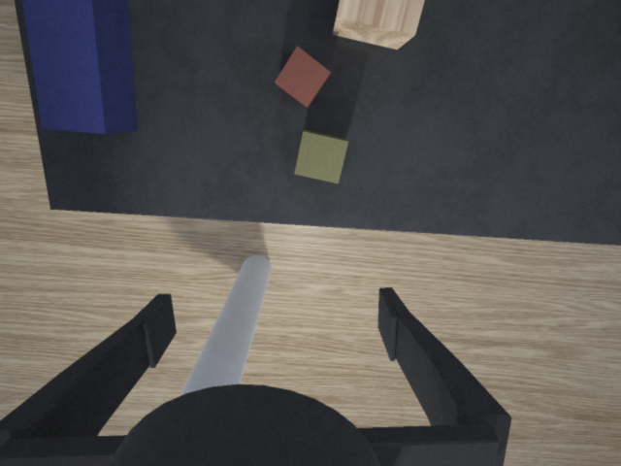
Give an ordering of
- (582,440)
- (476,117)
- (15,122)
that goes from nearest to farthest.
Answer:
(476,117) → (15,122) → (582,440)

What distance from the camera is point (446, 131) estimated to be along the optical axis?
0.963 ft

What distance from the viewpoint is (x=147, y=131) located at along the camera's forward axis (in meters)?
0.296

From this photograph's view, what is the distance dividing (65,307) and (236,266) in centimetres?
58.8

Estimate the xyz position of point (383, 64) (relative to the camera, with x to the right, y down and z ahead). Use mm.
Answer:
(58, -133, 278)

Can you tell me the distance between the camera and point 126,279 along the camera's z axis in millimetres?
1118

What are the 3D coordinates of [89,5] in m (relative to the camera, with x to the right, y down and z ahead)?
(-0.141, -0.145, 0.225)

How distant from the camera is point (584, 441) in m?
1.309

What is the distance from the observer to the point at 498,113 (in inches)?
11.36

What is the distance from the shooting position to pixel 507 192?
0.309 m

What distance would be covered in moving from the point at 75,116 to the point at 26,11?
0.066 m

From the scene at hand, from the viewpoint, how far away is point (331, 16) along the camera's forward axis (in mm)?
268

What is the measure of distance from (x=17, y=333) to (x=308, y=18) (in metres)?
1.434

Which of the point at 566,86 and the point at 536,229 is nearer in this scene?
the point at 566,86

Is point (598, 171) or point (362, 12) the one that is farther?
point (598, 171)

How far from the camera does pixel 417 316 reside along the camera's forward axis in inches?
45.32

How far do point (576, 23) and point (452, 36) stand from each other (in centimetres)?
9.3

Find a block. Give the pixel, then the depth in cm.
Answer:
(302, 77), 25.5 cm
